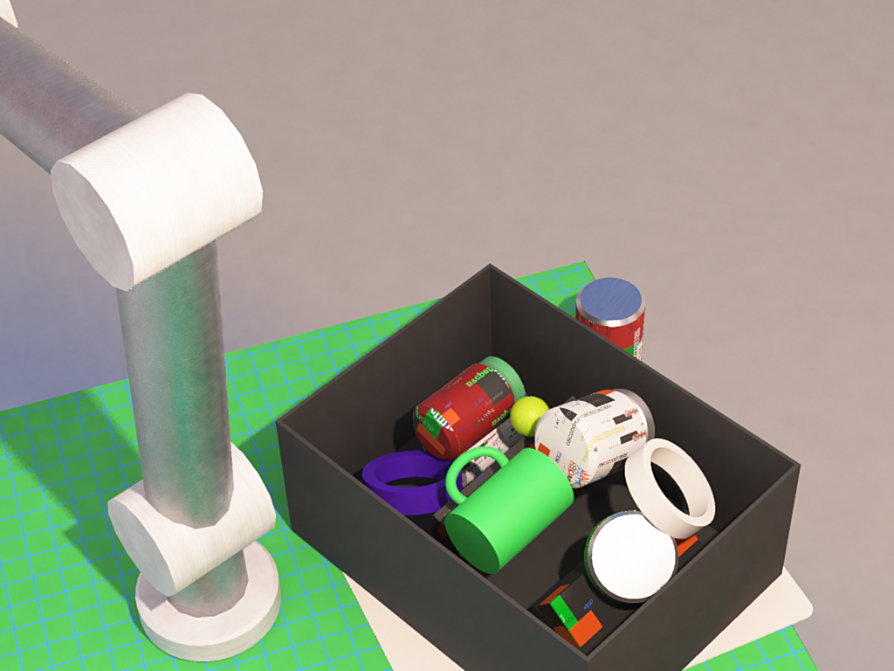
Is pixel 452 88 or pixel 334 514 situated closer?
pixel 334 514

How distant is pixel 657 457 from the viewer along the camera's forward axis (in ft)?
5.634

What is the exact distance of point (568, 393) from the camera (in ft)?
6.219

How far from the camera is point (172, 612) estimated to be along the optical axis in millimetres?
1747

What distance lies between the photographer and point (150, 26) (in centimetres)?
377.2

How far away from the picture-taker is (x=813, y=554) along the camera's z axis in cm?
276.9

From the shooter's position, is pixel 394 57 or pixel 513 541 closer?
pixel 513 541

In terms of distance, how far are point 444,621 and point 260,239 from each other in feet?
5.574

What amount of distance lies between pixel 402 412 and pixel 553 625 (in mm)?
316

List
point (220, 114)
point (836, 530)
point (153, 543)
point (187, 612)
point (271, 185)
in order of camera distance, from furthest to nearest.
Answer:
point (271, 185) → point (836, 530) → point (187, 612) → point (153, 543) → point (220, 114)

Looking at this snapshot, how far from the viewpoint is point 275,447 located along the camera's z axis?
6.349 ft

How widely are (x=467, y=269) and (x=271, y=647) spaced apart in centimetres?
154.9

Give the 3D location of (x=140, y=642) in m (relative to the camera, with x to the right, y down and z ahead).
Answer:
(-0.301, 0.301, 1.765)

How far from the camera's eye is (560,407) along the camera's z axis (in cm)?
170.6

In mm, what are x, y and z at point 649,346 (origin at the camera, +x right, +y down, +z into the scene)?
(347, 19, 3086)

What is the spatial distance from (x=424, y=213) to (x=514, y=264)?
8.50 inches

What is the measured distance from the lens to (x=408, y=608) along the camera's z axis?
1746 mm
